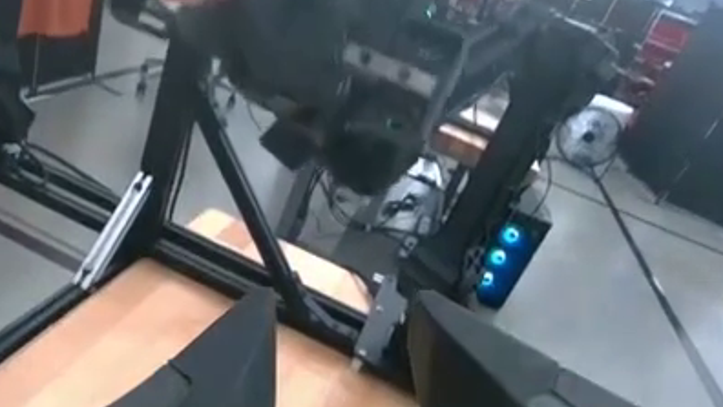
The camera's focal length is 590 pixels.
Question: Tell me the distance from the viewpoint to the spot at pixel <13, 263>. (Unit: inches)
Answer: 71.5in

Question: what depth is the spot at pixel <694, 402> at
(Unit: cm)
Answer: 288.7cm

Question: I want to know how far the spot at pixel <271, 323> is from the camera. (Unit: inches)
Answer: 3.7in

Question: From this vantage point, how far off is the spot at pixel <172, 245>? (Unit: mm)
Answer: 752mm

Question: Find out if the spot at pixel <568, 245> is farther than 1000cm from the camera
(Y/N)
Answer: N

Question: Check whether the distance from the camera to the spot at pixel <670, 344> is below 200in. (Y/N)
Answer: Y

